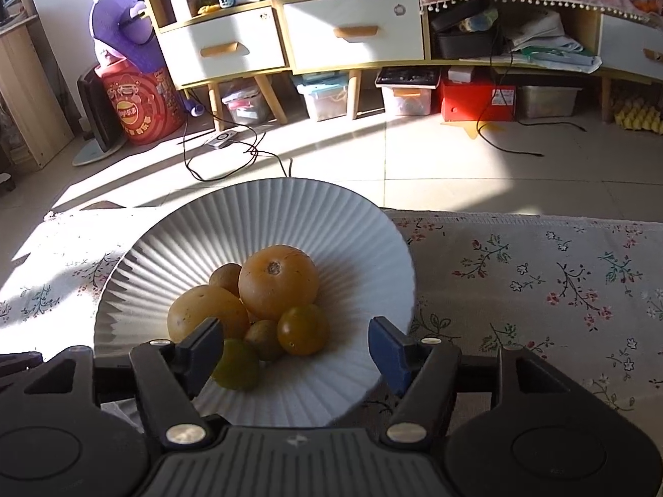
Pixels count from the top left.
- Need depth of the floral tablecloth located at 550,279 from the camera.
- Roughly 22.0 centimetres.
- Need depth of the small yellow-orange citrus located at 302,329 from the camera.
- Roughly 19.7 centimetres.
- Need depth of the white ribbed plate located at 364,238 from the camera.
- Roughly 24.3 centimetres.
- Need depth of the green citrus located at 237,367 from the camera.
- Roughly 18.7 centimetres.
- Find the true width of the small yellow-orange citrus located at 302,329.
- Around 2.9 centimetres across.
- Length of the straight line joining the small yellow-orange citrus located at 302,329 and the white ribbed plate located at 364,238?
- The distance is about 7.8 centimetres.
